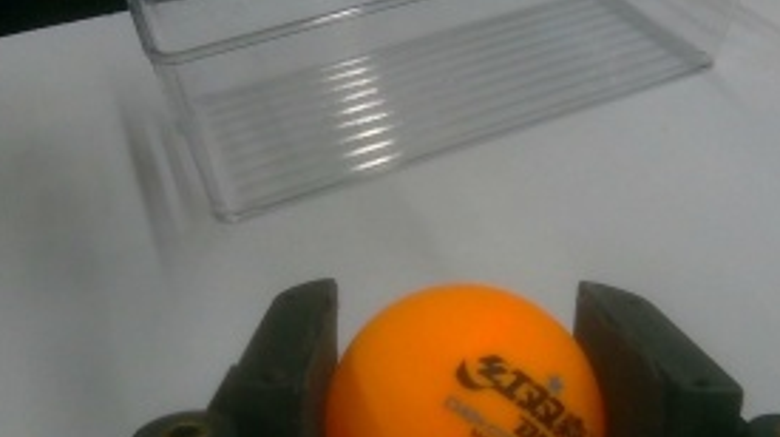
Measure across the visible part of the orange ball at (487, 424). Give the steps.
True span ≈ 3.3 cm
Edge pixels: (327, 424), (602, 424)
Apparent span = 602 − 327 = 275 px
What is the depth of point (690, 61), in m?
0.294
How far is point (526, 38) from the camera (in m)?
0.249
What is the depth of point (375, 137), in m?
0.263
